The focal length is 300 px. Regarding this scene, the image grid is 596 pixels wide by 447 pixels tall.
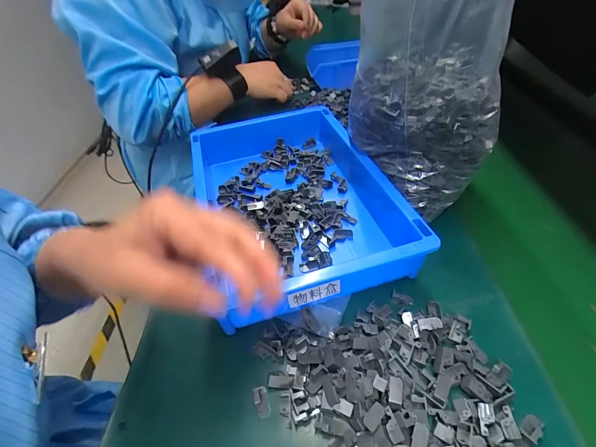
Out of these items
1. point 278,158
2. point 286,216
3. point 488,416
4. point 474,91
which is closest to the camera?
point 488,416

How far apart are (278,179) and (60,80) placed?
38.81 inches

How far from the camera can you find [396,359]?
258 millimetres

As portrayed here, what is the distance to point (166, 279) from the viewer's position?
172mm

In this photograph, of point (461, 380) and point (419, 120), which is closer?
point (461, 380)

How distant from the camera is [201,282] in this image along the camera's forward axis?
175 millimetres

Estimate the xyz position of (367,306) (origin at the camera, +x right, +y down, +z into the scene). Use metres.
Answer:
(0.068, 0.081, 0.296)

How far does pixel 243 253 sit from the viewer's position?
173 millimetres

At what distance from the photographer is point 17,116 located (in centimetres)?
99.9

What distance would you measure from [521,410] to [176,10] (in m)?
0.719

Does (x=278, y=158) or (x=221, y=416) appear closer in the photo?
(x=221, y=416)

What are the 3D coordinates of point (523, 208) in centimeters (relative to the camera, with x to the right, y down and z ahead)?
(45.5, -2.9, 61.2)

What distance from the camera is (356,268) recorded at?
0.254 m

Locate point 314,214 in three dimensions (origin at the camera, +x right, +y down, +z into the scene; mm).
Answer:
(21, -11, 371)

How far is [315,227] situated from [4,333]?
0.890 feet

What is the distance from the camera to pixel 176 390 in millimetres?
263

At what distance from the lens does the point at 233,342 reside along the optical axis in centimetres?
28.5

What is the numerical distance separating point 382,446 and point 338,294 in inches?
4.79

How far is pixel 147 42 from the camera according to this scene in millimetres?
490

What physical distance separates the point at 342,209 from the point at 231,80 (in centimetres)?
36.0

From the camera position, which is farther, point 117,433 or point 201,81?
point 201,81

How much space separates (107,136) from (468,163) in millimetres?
945

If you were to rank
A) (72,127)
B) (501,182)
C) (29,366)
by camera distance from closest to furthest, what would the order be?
1. (29,366)
2. (501,182)
3. (72,127)
